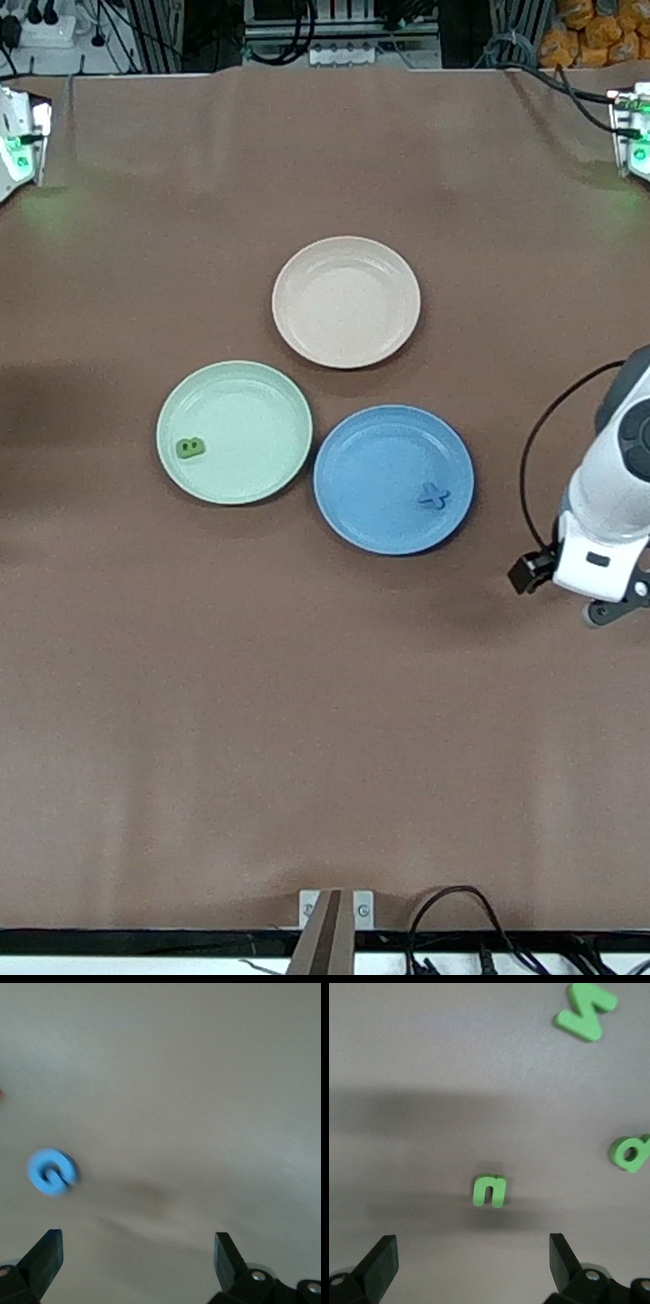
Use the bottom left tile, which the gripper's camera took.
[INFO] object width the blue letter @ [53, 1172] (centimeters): 3.4
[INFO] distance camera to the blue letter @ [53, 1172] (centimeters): 19.2
